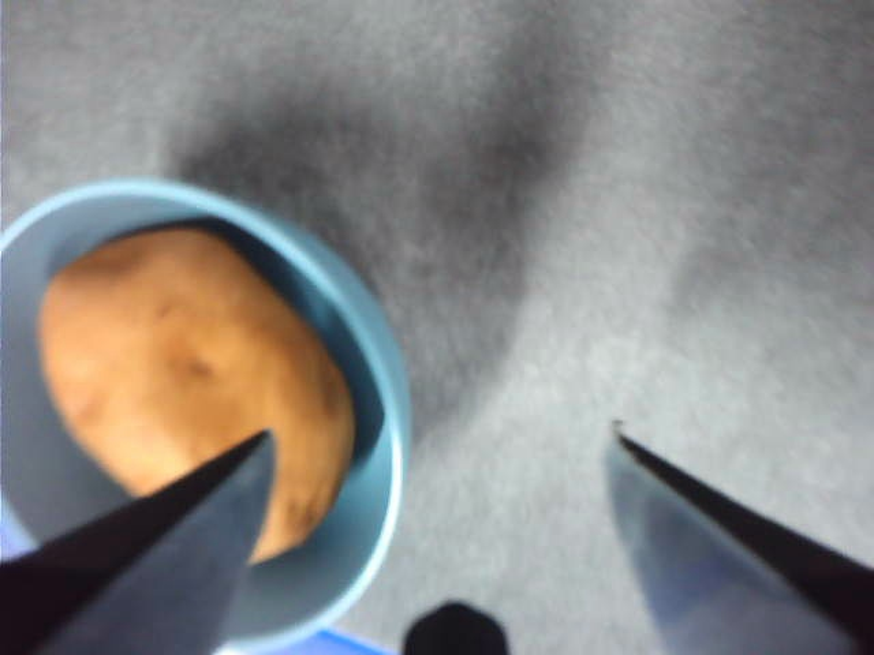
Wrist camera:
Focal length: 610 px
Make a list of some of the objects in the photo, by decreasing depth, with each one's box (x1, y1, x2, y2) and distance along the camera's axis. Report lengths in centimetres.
- light blue bowl: [0, 180, 411, 652]; 17.5 cm
- orange potato: [40, 228, 354, 561]; 14.5 cm

